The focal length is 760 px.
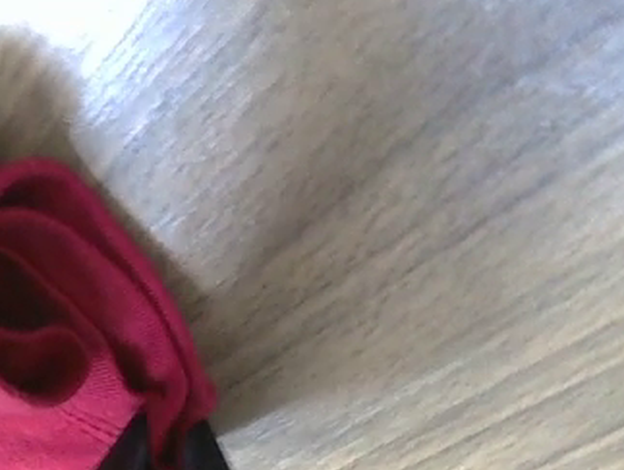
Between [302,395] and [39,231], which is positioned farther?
[302,395]

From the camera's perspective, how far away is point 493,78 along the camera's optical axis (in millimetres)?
107

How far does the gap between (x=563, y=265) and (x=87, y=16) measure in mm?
79

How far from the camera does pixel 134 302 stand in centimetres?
12.6

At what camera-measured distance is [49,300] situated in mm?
124

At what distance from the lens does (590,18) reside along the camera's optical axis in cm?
10.3

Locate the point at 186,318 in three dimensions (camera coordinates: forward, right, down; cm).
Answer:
(13.1, -2.2, 1.5)

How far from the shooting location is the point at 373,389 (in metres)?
0.14

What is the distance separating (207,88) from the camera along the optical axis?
0.11m

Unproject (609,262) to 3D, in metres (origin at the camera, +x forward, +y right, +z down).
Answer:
(0.121, 0.044, 0.004)

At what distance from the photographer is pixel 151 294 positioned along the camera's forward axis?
12.6cm

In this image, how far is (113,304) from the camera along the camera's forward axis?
0.414 feet

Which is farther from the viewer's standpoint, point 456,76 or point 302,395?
point 302,395

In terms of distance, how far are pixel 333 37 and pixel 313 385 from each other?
62 millimetres

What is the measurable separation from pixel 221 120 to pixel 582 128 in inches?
1.94

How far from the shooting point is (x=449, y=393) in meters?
0.14

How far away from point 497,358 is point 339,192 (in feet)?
0.13

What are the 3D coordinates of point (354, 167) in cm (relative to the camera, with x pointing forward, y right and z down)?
(11.5, 0.6, -1.0)

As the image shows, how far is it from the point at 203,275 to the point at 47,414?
1.66 inches

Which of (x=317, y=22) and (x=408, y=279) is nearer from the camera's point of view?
(x=317, y=22)

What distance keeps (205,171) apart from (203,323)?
0.03 m
